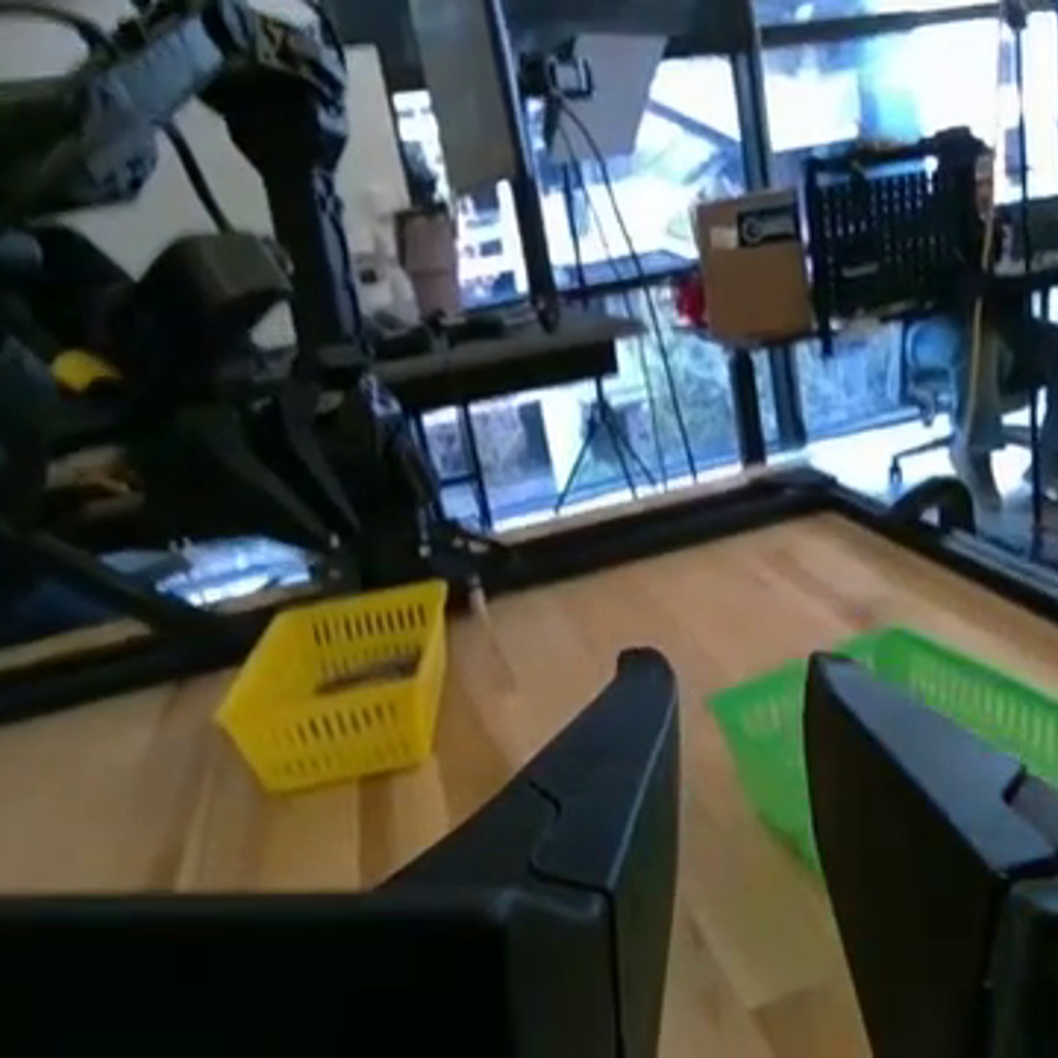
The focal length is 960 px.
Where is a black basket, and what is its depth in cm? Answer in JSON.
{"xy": [894, 224], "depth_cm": 242.9}
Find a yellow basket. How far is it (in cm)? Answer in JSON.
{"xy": [321, 736], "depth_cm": 50.6}
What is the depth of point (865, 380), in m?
3.75
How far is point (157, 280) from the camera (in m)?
0.41
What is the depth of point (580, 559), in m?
0.78
